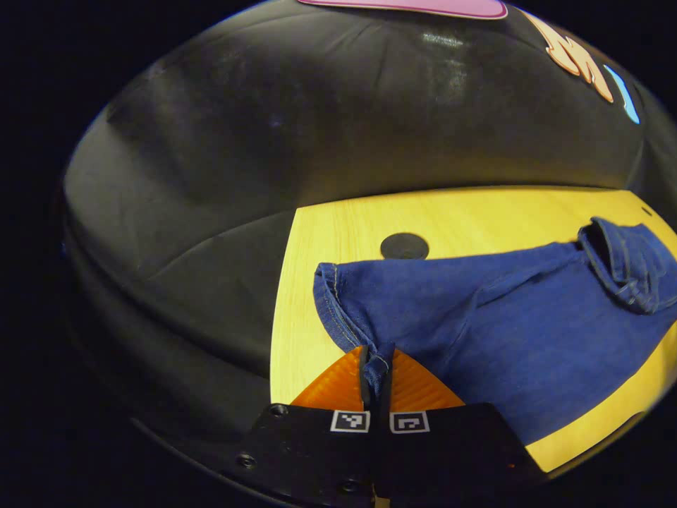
### Camera distance of the spot at (257, 105)?
1) 202 millimetres
2) 386 millimetres
3) 106 millimetres
1

### Guess how far the dark blue denim jeans at (508, 317) is from the lens.
1) 145 millimetres
2) 291 millimetres
1

### Depth difference? the spot at (235, 240) vs. the spot at (230, 153).
1) 121 millimetres
2) 77 millimetres
1

### From this vantage point, how far off is the spot at (378, 105)?
1) 213 millimetres
2) 102 millimetres
1

### Depth estimate for the spot at (364, 317), please.
1) 365 millimetres
2) 182 millimetres
3) 91 millimetres
2

### How far is the dark blue denim jeans at (508, 317) located from the spot at (235, 240)?
1) 716 millimetres
2) 408 millimetres
2

